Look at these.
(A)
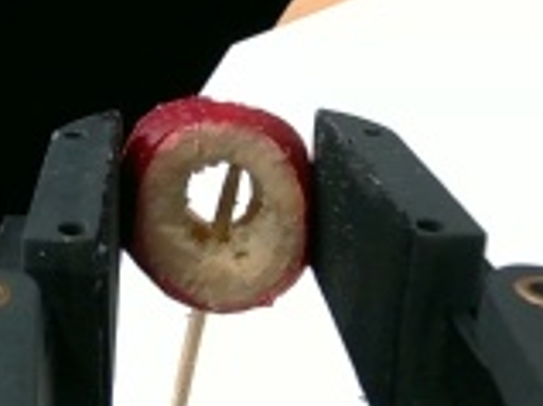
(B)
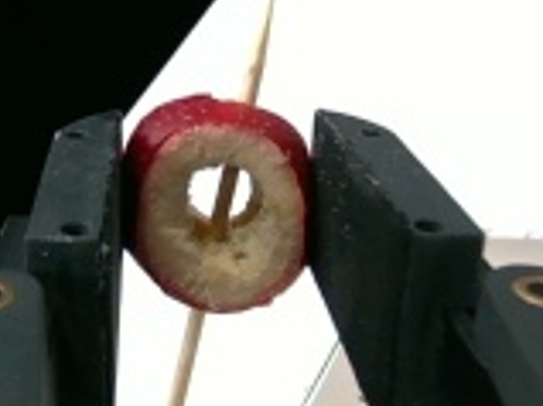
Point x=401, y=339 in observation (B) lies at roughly 3.2 inches from the camera.
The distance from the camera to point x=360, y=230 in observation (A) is 3.5 inches.
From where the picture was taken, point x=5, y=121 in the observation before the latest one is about 56.9 inches away.
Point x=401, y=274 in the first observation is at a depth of 3.1 inches.
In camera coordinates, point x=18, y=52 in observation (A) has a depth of 57.4 inches.
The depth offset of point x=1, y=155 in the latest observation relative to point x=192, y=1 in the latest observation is -10.5 inches.
